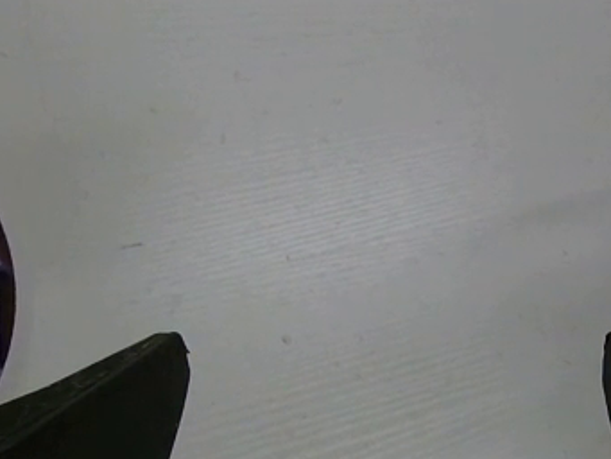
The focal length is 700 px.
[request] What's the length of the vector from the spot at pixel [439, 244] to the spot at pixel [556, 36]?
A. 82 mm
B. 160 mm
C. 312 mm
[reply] B
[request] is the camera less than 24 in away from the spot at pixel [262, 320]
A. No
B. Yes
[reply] B
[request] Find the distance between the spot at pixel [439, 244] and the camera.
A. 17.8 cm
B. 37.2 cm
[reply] B
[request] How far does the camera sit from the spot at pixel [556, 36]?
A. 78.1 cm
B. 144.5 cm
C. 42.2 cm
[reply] C
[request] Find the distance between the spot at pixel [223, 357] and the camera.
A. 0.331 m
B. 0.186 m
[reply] A
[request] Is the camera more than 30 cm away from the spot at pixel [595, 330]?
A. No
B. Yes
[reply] B
